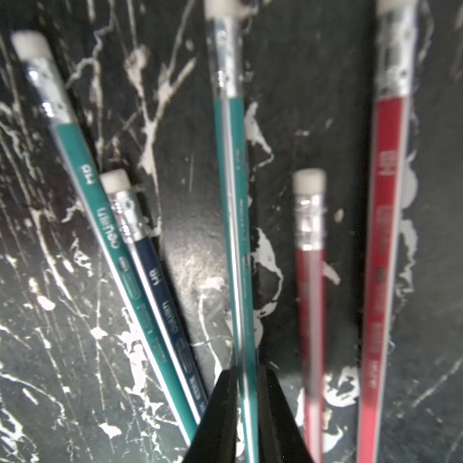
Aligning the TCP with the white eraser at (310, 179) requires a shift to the right.
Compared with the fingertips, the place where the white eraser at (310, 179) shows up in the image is higher.
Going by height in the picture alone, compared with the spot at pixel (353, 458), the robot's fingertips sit higher.
